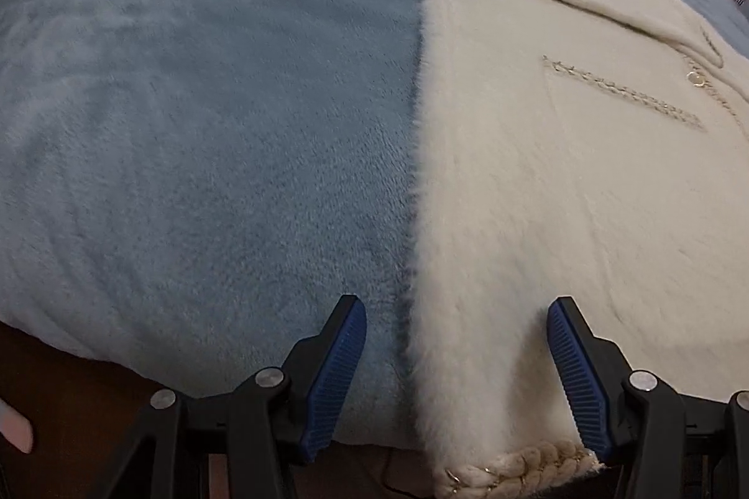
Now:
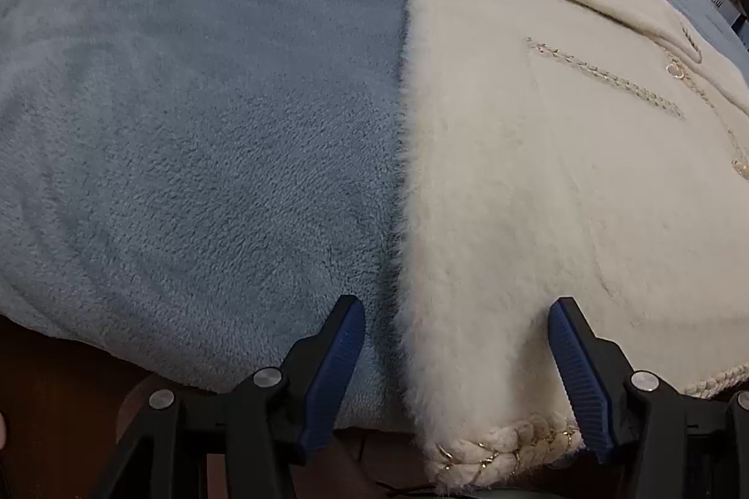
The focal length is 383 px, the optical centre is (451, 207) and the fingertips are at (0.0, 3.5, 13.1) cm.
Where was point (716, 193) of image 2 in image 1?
[736, 207]
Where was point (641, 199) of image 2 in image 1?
[657, 220]
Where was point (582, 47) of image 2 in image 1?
[600, 62]
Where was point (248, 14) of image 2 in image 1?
[262, 46]
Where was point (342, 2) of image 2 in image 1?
[357, 28]
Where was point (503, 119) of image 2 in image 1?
[518, 146]
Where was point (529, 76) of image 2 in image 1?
[545, 97]
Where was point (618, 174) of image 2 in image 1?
[633, 195]
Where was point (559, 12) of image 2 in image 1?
[576, 25]
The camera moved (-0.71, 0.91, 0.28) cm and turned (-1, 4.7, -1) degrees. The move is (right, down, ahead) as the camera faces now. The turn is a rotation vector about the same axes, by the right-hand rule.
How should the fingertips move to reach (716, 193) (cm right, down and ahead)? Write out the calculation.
In image 1: (736, 207)
Lens distortion: too large to triangulate
Depth ≈ 20.2 cm
Right of the camera ≈ 17.0 cm
Down from the camera ≈ -0.9 cm
Offset = (right, down, depth) − fingertips = (17.0, -0.9, 20.2) − (0.0, 3.5, 13.1) = (17.0, -4.4, 7.1) cm
Would closing now pinch that exact spot? no
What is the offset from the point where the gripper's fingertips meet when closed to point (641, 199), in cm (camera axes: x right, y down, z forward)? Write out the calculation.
In image 1: (657, 220)
Lens distortion: too large to triangulate
Depth ≈ 16.5 cm
Right of the camera ≈ 9.0 cm
Down from the camera ≈ -0.4 cm
Offset = (right, down, depth) − fingertips = (9.0, -0.4, 16.5) − (0.0, 3.5, 13.1) = (9.0, -3.9, 3.4) cm
Would closing now pinch that exact spot? no
